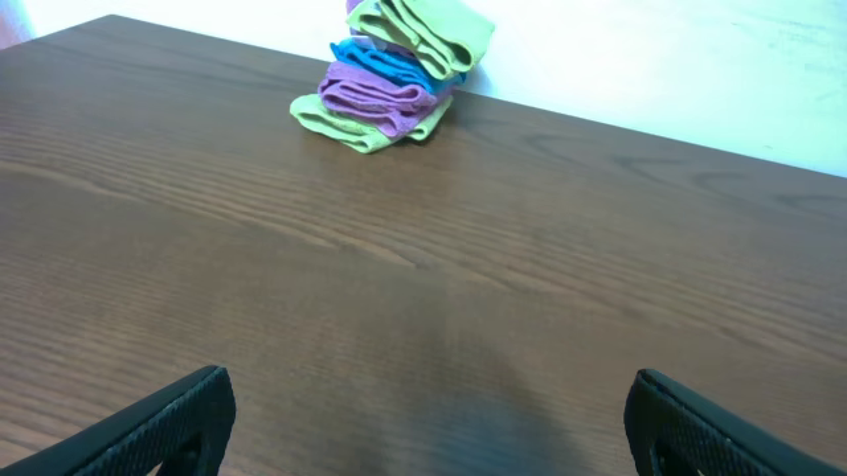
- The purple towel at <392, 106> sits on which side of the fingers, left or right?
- Left
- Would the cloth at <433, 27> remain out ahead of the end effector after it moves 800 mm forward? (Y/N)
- N
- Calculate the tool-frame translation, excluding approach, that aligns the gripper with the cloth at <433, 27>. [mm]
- Right: 6 mm; up: 74 mm
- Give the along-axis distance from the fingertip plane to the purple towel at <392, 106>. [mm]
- 369 mm
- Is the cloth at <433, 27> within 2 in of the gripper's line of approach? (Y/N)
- N
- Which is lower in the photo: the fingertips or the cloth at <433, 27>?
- The fingertips
